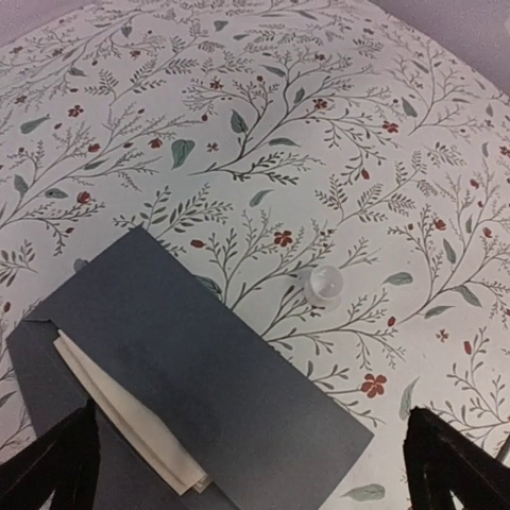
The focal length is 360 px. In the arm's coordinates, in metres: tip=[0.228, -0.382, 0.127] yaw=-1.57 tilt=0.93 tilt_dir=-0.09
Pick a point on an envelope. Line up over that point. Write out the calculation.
Envelope: pixel (273, 441)
Going straight down, the gripper lands at: (230, 428)
Gap right in the picture ≈ 0.025 m
Gap up in the picture ≈ -0.008 m
Picture right, in the arm's axes = (cos(yaw), sin(yaw)) = (cos(-1.57), sin(-1.57)) = (0.001, -1.000)
Picture up, in the arm's axes = (-sin(yaw), cos(yaw)) = (1.000, 0.001)
Move = gap right · picture right + gap up · picture up = 0.025 · (0.001, -1.000) + (-0.008) · (1.000, 0.001) = (-0.008, -0.025) m
Goal = tip + move = (0.228, -0.382) + (-0.008, -0.025) = (0.220, -0.407) m
Distance to move = √((-0.008)² + (-0.025)²) = 0.026 m
Lined up already (within 0.02 m)? 0.026 ≥ 0.02, so no
